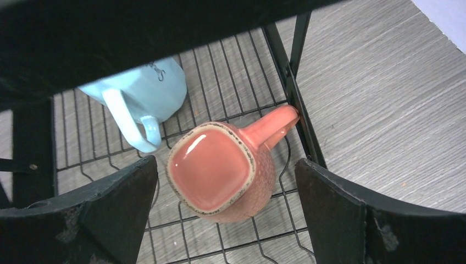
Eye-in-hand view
Question: If the light blue cup at pixel <141, 93> were pushed directly toward the centre of the photo, which way would it move in the image, right or left?
Options: left | right
Answer: right

Question: To check whether a tray fits between them, you run a ruler from the light blue cup at pixel <141, 93> toward the pink cup at pixel <220, 167>. Which way in the picture does it point, left or right?
Options: left | right
Answer: right

Question: If a portrait-mode effect kept the foreground crisp and blurred the background, which of the light blue cup at pixel <141, 93> or the pink cup at pixel <220, 167> would end up blurrier?
Options: the pink cup | the light blue cup
Answer: the light blue cup

